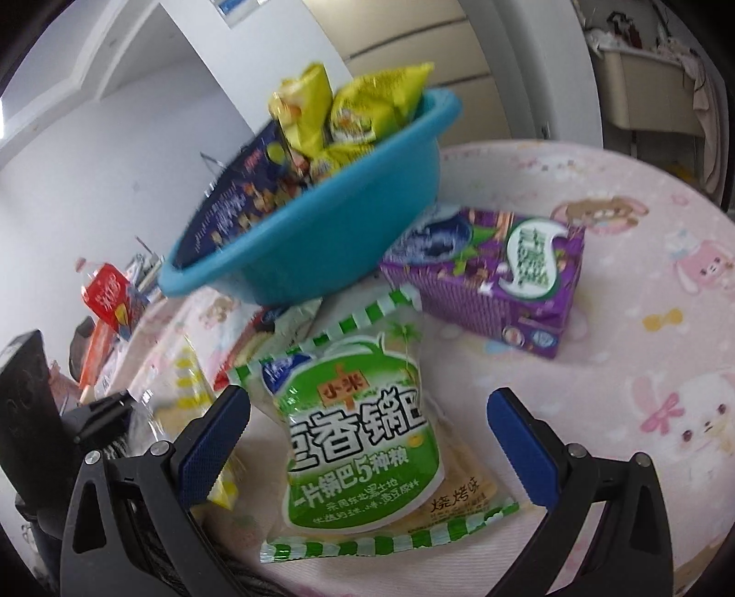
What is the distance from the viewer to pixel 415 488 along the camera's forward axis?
82 mm

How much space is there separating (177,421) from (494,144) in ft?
1.37

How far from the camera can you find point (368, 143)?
222mm

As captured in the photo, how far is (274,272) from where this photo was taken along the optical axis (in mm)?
175

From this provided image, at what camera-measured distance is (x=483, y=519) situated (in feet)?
0.27

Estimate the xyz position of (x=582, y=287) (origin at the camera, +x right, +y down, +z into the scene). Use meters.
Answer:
(0.130, -0.011, 0.133)

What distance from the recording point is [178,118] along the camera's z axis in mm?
2022

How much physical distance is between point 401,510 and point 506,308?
3.74 inches

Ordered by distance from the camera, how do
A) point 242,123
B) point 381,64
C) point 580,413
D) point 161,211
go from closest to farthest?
point 580,413 → point 381,64 → point 161,211 → point 242,123

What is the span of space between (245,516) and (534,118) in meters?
1.83

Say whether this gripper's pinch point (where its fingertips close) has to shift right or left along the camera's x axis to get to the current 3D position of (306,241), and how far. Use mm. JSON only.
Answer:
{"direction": "left", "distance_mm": 36}

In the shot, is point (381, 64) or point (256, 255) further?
point (381, 64)

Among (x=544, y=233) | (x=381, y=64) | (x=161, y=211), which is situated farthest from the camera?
(x=161, y=211)

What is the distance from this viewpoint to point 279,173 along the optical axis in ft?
0.61

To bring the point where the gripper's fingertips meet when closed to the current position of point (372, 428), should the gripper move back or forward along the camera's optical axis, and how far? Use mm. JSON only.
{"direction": "back", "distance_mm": 38}

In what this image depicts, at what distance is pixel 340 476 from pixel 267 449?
0.339 feet

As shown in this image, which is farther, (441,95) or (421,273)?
(441,95)

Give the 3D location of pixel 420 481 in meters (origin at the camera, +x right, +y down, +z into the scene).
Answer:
(0.018, 0.061, 0.084)

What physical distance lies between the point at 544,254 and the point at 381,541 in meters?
0.15

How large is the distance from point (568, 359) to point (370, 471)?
0.360 ft

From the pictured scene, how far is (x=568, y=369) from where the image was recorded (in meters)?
0.11

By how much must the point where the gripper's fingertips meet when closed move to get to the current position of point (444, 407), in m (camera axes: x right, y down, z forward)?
(0.038, 0.015, 0.004)

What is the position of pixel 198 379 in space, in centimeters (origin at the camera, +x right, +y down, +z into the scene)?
(-9.7, 4.2, 13.8)

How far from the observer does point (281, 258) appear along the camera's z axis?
0.16 m

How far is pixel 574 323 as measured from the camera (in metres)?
0.12

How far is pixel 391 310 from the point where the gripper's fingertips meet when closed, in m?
0.04

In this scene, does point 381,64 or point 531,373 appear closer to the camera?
point 531,373
